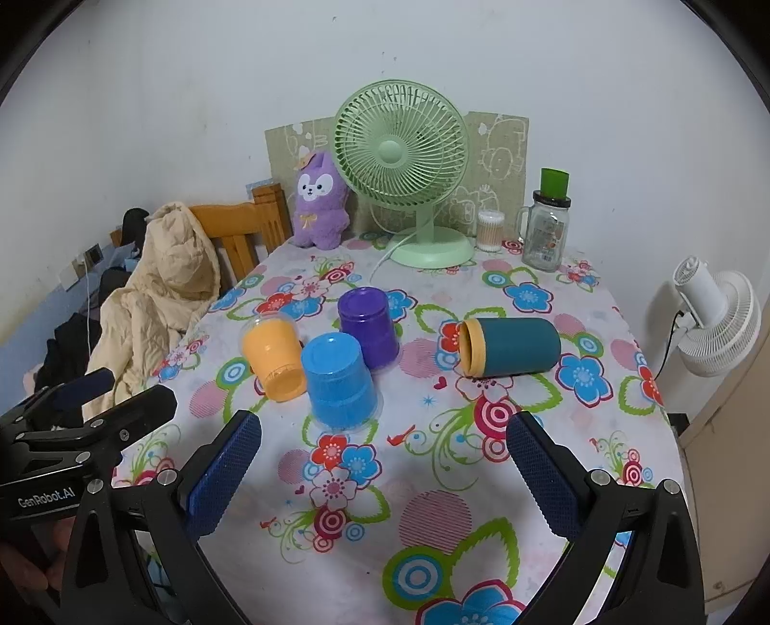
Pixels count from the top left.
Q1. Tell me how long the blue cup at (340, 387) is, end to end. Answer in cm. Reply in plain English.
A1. At full length, the blue cup at (340, 387) measures close to 9.3 centimetres.

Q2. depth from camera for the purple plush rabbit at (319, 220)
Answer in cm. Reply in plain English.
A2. The purple plush rabbit at (319, 220) appears at a camera distance of 58.5 centimetres.

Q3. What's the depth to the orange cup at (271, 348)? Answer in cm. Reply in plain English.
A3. The distance between the lens and the orange cup at (271, 348) is 29.4 centimetres.

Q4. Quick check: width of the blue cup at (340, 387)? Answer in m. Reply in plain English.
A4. The estimated width of the blue cup at (340, 387) is 0.057 metres.

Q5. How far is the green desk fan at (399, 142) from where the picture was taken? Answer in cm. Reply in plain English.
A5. The camera is separated from the green desk fan at (399, 142) by 35.5 centimetres.

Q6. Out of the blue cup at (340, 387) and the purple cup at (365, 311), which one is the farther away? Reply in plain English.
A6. Between the blue cup at (340, 387) and the purple cup at (365, 311), the one lying at greater depth is the purple cup.

